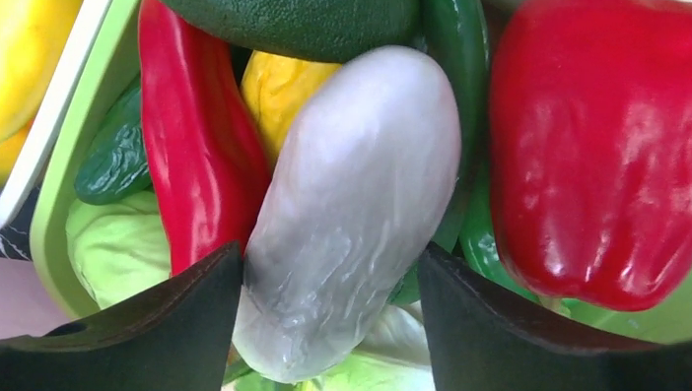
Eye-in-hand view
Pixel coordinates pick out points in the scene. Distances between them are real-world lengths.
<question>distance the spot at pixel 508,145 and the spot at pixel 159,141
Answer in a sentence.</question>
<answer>My estimate is 118 mm.</answer>
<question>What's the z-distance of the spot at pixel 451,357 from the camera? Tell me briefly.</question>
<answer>Depth: 107 mm.</answer>
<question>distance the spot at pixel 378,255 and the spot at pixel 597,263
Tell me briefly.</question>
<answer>Just about 59 mm.</answer>
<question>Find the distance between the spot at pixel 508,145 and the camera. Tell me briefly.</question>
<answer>Somewhere near 122 mm.</answer>
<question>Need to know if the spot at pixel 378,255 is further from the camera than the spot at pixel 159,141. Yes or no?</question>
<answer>No.</answer>
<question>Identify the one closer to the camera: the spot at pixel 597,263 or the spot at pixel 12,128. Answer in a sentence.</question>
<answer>That's the spot at pixel 597,263.</answer>
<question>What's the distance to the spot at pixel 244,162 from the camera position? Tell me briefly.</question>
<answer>About 162 mm from the camera.</answer>
